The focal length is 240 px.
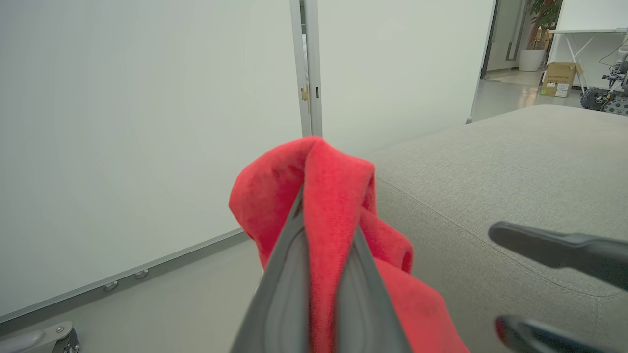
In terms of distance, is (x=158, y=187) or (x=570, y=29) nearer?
(x=158, y=187)

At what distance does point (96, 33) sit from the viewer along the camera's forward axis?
465 mm

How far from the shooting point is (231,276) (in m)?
0.727

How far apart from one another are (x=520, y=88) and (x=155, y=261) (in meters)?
4.154

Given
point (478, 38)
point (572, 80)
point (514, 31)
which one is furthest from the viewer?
point (514, 31)

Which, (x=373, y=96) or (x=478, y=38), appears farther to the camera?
(x=478, y=38)

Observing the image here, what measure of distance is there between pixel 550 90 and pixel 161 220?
12.099 feet

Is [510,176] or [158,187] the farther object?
[158,187]

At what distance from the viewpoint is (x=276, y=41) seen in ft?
2.166

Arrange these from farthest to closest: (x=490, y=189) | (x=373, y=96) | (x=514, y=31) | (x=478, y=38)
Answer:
(x=514, y=31)
(x=478, y=38)
(x=373, y=96)
(x=490, y=189)

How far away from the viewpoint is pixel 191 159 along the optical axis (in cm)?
65.5

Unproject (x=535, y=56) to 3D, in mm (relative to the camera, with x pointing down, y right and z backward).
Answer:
(-1795, 3531, -3646)

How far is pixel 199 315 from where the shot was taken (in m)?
0.621

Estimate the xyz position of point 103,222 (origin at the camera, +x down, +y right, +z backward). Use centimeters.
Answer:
(13.9, -54.3, -59.4)

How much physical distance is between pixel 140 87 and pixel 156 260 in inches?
19.67

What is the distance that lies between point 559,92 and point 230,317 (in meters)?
3.619

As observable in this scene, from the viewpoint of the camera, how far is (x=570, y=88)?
238.7 centimetres

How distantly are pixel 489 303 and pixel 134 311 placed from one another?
0.838 meters

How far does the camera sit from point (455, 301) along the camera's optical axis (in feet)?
1.316

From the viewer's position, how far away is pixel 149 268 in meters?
0.764

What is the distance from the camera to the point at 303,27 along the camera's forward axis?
2.296ft

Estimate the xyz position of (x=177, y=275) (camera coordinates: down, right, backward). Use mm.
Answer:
(337, -427, -736)

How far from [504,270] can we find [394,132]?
29.70 inches
